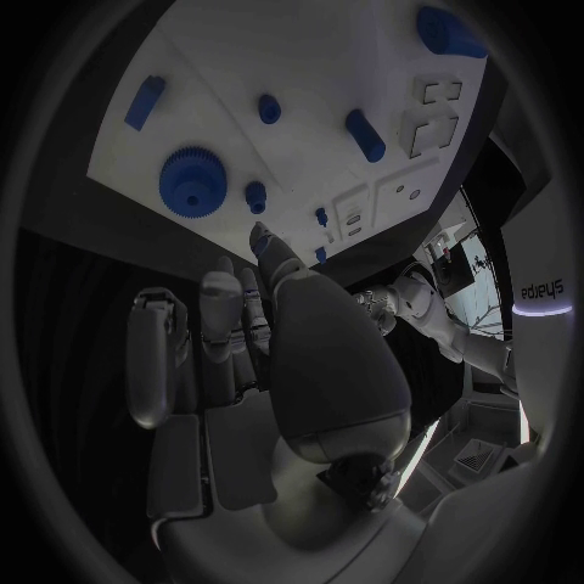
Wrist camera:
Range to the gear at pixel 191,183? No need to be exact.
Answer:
0.10 m
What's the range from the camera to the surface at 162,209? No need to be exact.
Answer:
0.13 m
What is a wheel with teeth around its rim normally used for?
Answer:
It meshes with other toothed parts to pass on rotation and force in a machine.
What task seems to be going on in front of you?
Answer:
You seem to be reaching for blue parts on a white work surface, perhaps to sort or assemble them.
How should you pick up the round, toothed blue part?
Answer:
Grip it gently by its outer edge or its raised centre, keeping it level so that its teeth aren't damaged.
